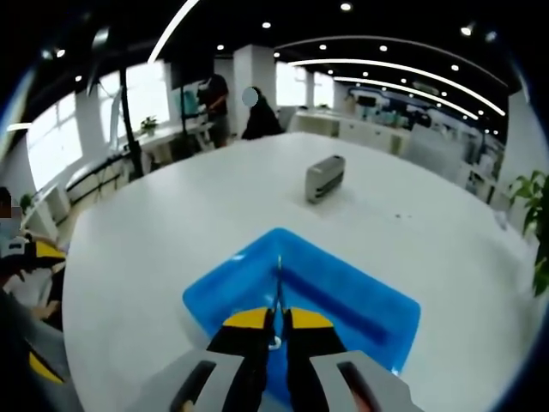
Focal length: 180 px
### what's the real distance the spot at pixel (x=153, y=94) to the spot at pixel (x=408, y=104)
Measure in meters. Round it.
Straight line: 5.84 m.

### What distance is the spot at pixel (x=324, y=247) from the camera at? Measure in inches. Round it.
The spot at pixel (x=324, y=247) sits about 10 in away.

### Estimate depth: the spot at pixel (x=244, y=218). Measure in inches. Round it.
It's 12 in away.

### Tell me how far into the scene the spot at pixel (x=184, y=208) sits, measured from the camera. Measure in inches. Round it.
Somewhere near 13 in.

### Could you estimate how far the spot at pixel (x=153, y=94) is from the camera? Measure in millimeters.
It's 2379 mm away.

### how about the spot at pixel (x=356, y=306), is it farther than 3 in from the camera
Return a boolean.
true

